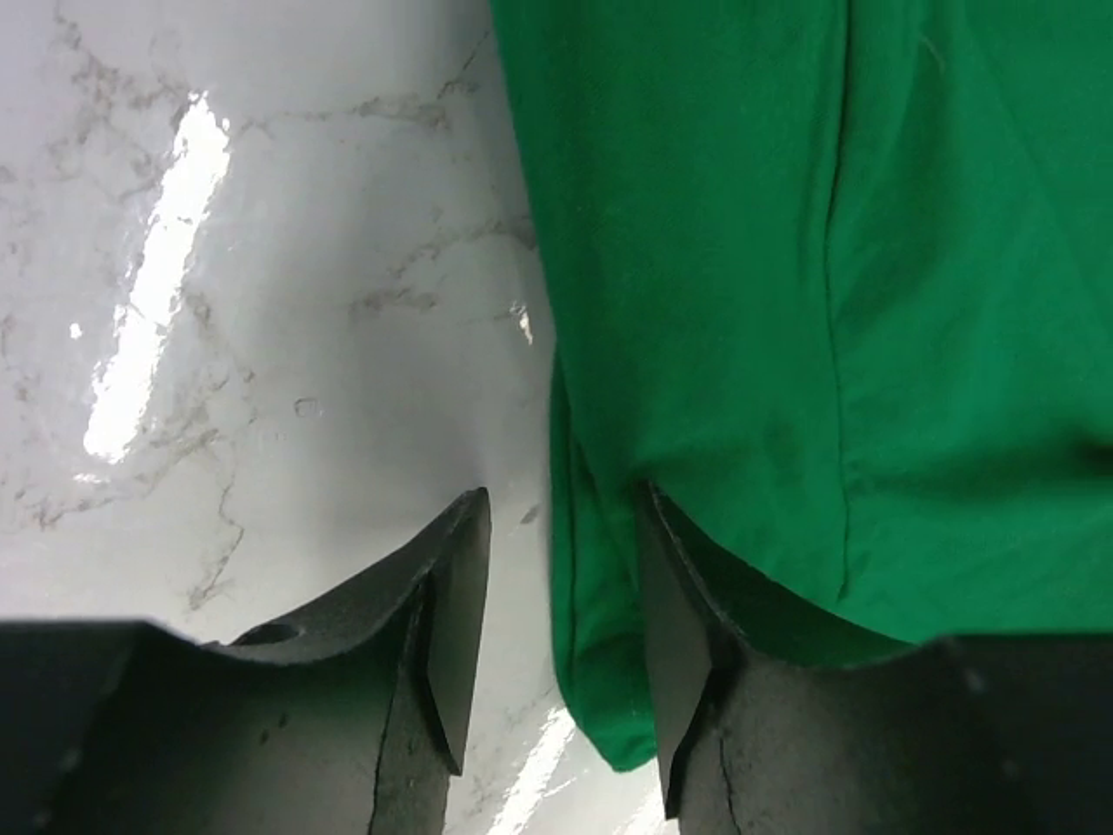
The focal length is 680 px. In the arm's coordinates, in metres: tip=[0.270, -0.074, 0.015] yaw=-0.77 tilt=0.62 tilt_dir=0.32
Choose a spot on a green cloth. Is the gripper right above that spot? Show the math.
Green cloth: at (825, 218)
Spot straight below the gripper: (550, 494)
Offset right in the image ≈ 0.058 m
Offset up in the image ≈ 0.059 m
Image right, in the arm's axes = (cos(yaw), sin(yaw)) = (cos(-0.77), sin(-0.77)) = (0.718, -0.696)
Image up, in the arm's axes = (-sin(yaw), cos(yaw)) = (0.696, 0.718)
Move = offset right * image right + offset up * image up = 0.058 * (0.718, -0.696) + 0.059 * (0.696, 0.718) = (0.083, 0.002) m
Goal = tip + move = (0.270, -0.074) + (0.083, 0.002) = (0.353, -0.072) m
Distance to move = sqrt(0.083^2 + 0.002^2) = 0.083 m
Lined up (within 0.02 m)? 0.083 >= 0.02, so no
